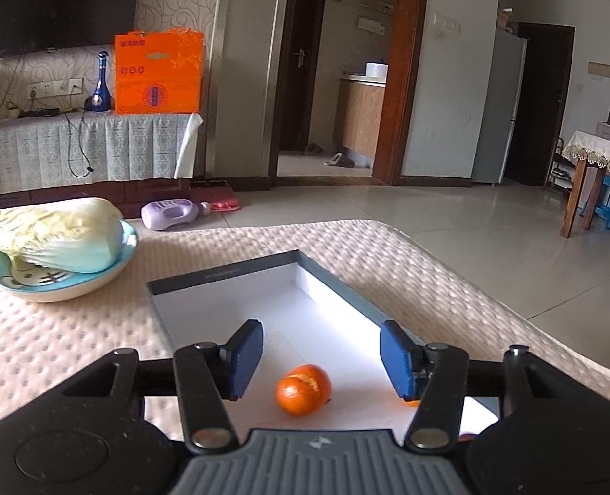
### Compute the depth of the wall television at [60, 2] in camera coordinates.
The wall television at [60, 2] sits about 4.2 ft away.

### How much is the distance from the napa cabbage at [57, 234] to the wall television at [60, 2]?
I'd say 6.1 ft.

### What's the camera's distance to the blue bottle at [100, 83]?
It's about 5.0 ft away.

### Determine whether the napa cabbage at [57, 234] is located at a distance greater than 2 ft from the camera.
No.

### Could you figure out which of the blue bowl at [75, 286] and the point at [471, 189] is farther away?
The point at [471, 189].

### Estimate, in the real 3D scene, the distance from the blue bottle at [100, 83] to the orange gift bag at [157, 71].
~1.3 ft

